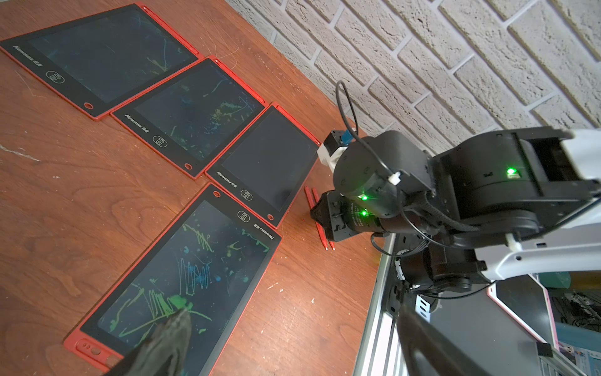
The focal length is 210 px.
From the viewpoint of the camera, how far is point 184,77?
366 millimetres

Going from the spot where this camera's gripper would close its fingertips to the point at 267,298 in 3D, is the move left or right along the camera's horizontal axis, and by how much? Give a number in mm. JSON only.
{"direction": "left", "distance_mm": 41}

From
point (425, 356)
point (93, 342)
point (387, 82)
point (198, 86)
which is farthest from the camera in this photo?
point (387, 82)

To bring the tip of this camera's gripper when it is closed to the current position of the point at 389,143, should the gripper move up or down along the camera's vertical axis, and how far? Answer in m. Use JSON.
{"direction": "up", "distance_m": 0.090}

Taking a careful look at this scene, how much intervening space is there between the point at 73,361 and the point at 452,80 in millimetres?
687

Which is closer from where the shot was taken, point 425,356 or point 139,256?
point 425,356

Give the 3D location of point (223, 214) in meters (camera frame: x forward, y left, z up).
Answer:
(0.315, 0.108, -0.029)

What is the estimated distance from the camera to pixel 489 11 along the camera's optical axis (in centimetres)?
34.3

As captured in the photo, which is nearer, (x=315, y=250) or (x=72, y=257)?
(x=72, y=257)

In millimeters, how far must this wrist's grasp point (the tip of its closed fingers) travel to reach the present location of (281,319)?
238

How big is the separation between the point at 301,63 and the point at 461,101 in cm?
37.5

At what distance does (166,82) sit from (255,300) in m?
0.354

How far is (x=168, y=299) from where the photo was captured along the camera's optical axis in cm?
25.2

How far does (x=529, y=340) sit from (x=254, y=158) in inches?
30.85

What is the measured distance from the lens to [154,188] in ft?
0.942

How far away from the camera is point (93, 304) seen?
224 mm

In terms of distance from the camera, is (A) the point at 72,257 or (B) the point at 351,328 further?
(B) the point at 351,328

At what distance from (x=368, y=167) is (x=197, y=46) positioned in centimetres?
41.8

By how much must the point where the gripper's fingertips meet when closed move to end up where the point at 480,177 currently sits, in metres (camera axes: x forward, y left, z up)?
(0.084, -0.157, 0.063)

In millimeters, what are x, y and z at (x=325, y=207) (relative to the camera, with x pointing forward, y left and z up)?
(317, -43, -21)

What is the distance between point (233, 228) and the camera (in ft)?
1.028

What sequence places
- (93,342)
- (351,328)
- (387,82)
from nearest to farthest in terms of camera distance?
(93,342)
(351,328)
(387,82)

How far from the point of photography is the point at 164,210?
11.15 inches

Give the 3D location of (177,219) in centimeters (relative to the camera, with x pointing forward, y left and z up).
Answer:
(28.6, 16.2, -3.3)

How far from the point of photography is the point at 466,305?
0.471m

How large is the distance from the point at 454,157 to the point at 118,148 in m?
0.405

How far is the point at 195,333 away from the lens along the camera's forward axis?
0.827ft
